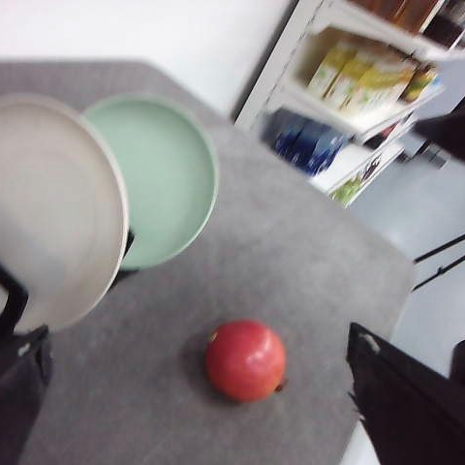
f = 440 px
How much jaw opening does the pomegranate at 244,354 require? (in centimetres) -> around 8.0 cm
